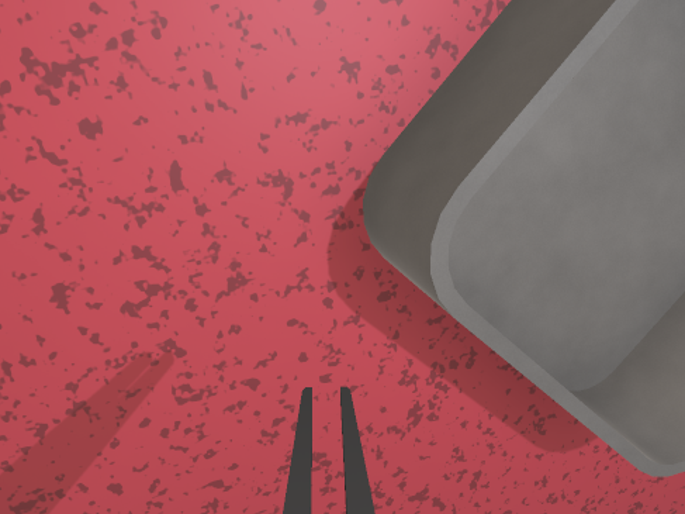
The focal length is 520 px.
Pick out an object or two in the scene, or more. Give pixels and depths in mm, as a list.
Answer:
- bin (606, 179): 304 mm

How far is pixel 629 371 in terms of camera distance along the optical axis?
0.352 metres

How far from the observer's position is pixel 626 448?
0.277 meters

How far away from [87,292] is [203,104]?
0.327 ft

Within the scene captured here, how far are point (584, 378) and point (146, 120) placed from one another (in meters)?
0.307

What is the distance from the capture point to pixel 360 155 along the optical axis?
0.255m

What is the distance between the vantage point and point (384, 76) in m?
0.245

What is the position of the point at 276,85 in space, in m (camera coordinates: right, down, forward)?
(-0.030, -0.077, 0.230)

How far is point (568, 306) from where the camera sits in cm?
32.7

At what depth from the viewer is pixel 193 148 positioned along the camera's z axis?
0.228m

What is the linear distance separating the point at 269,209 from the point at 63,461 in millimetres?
162

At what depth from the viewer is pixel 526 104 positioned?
19.2 cm

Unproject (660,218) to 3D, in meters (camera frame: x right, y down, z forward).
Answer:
(0.191, -0.024, 0.327)

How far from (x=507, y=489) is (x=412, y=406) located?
4.36 inches

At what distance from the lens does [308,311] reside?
27.4 cm
